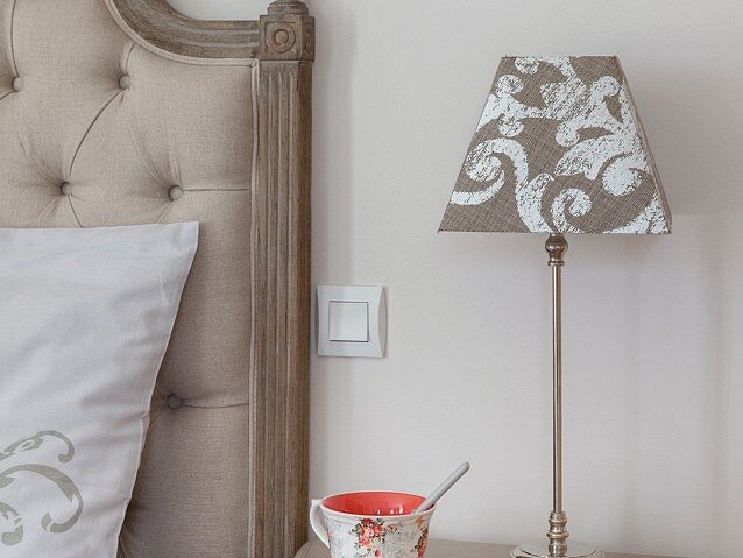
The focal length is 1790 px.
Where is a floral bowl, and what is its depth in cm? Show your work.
Position in the image: (373, 537)
Endpoints: (310, 511), (422, 557)
Size in the image = √((422 - 310)² + (557 - 511)²) = 121 px
Physical size ≈ 12.0 cm
Depth = focal length · physical size / size in the image = 1790 · 12.0 / 121 = 177.5 cm
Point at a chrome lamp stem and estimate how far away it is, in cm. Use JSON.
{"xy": [556, 529], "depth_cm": 186.5}
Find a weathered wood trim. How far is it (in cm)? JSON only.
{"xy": [280, 289], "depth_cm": 202.1}
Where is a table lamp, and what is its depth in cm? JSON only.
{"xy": [560, 191], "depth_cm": 179.1}
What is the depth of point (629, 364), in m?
1.979
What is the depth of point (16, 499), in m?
1.817
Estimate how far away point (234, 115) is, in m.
2.024
